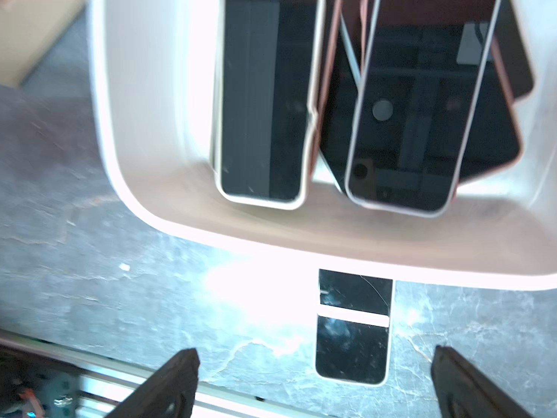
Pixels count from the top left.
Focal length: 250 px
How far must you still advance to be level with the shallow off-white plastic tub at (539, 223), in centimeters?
10.5

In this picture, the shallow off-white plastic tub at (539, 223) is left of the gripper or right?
right

